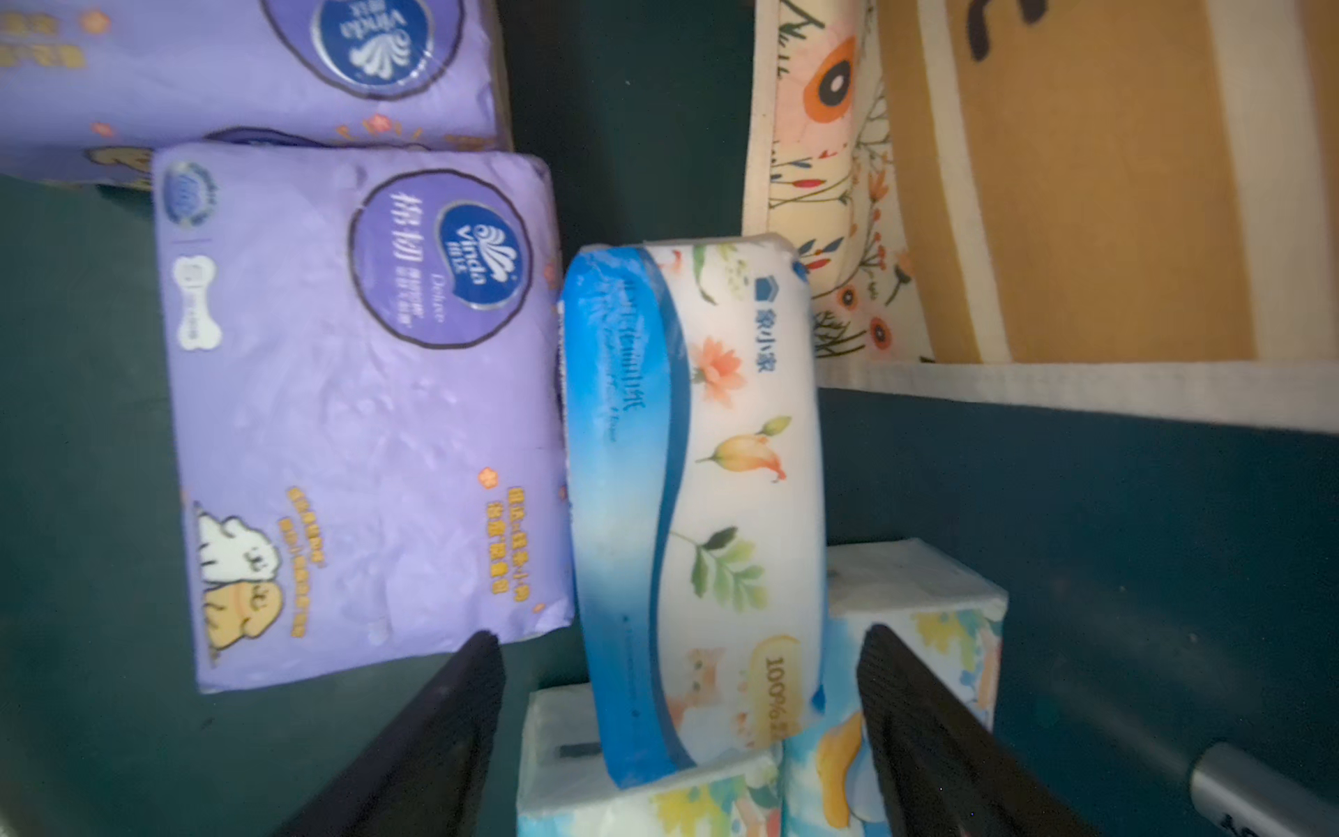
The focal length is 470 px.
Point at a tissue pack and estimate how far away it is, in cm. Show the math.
Position in the image: (696, 507)
Opposite edges: (679, 240), (712, 761)
Size in the image = √((712 − 679)² + (761 − 240)²) = 522 px
Actual size ≈ 13.1 cm
Distance = focal length × actual size ÷ size in the image = 470 × 13.1 ÷ 522 = 11.8 cm
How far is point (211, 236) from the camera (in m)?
0.117
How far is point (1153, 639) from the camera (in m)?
0.289
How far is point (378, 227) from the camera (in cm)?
12.4
